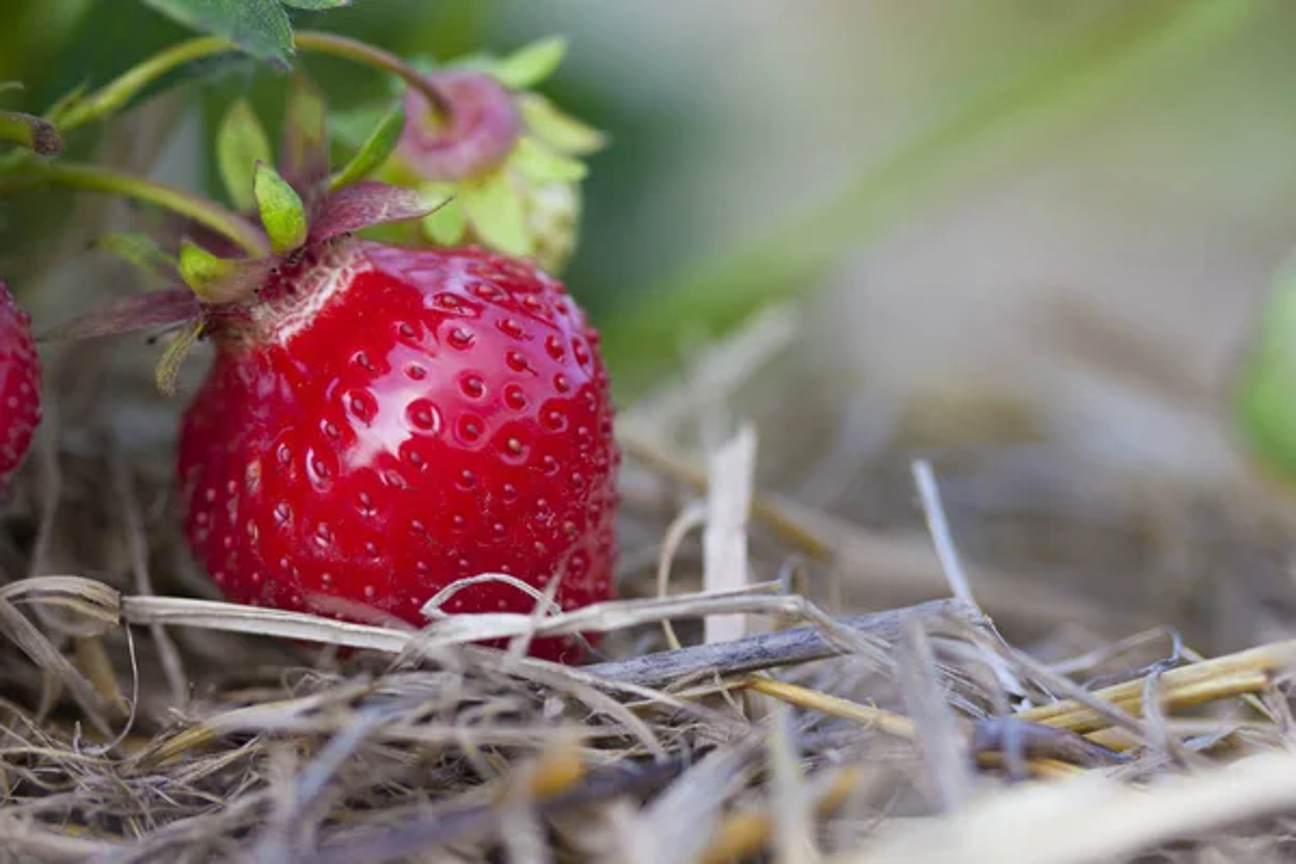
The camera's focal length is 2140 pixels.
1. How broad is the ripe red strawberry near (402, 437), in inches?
roughly 1.3 inches
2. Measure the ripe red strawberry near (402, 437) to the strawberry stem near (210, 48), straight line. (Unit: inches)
roughly 1.5 inches
